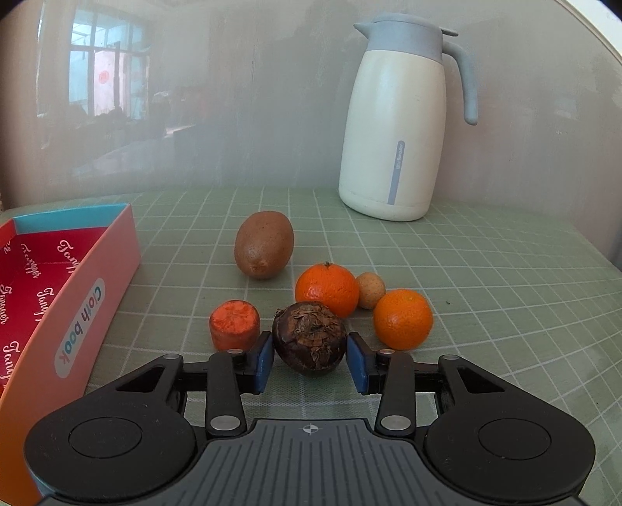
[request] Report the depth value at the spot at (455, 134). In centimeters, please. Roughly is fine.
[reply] 40 cm
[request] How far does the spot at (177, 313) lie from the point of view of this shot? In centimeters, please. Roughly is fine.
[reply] 19 cm
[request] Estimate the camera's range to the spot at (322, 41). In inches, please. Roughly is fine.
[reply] 12 in
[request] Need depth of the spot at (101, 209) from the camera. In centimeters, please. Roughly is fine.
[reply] 20 cm
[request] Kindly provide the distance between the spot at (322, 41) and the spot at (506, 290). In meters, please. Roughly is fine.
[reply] 0.39 m
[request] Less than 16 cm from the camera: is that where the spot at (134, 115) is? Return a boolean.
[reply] false
